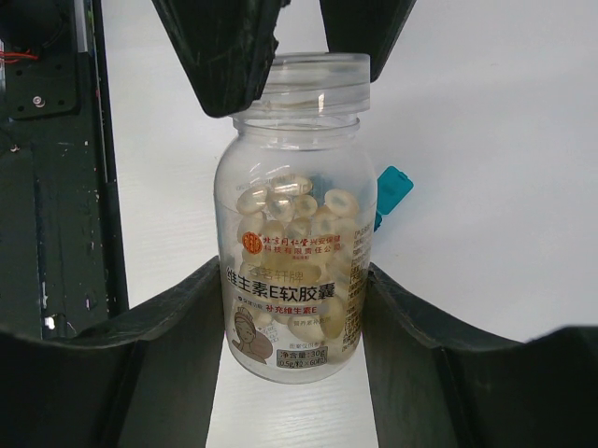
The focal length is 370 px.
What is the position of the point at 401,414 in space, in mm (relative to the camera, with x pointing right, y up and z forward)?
(23, -43, 82)

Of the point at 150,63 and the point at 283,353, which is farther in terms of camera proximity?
the point at 150,63

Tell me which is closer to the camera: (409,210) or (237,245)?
(237,245)

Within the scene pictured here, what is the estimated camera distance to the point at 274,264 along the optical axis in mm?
99

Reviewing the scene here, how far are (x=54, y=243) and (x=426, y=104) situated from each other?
15.46 inches

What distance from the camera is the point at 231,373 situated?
0.329 meters

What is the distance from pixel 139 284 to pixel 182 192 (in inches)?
3.77

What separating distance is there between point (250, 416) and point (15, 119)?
0.371 meters

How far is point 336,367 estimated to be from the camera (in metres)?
0.121

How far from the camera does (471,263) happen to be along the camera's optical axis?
34.7 cm

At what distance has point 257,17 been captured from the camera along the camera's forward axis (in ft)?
0.218

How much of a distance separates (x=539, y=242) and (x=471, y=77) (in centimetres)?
18.1

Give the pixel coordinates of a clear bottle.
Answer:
[294,233]

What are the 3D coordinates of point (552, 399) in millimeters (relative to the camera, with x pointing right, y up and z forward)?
(26, -18, 37)

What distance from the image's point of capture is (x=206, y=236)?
35.1 cm

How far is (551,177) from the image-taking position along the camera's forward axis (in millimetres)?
362

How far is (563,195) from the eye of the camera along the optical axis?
1.178ft

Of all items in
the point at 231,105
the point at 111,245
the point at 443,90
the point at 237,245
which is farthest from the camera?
the point at 443,90
